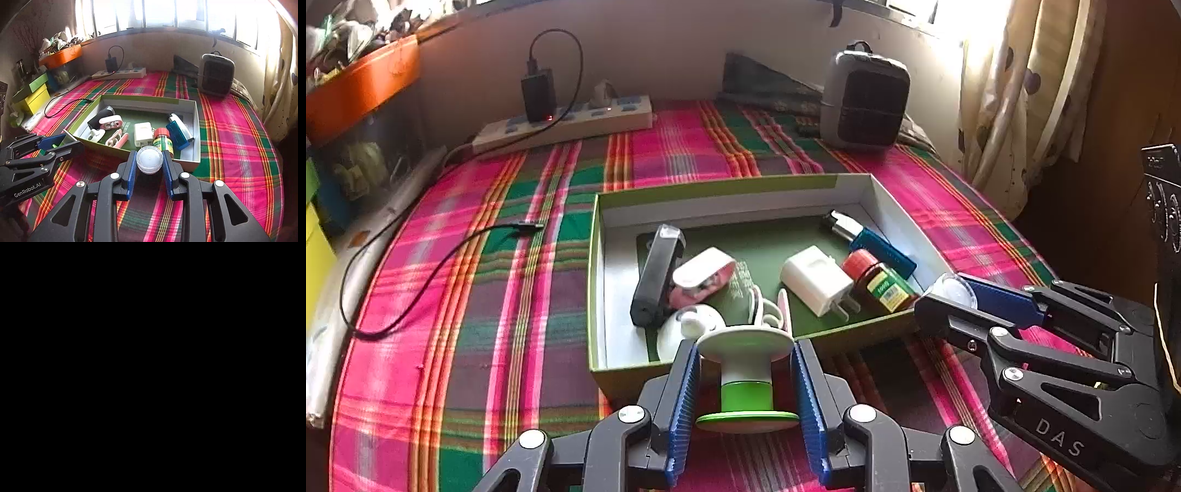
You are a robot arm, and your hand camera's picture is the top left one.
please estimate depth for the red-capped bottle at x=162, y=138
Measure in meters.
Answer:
About 0.172 meters from the camera.
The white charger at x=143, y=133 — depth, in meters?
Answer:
0.197 meters.
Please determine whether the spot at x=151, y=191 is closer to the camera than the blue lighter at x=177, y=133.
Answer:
yes
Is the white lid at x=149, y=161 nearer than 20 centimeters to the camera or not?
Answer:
yes
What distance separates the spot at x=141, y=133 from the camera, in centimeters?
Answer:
It's 19.8 centimeters away.
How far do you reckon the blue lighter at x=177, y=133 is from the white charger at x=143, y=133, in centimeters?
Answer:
Roughly 6.0 centimeters.
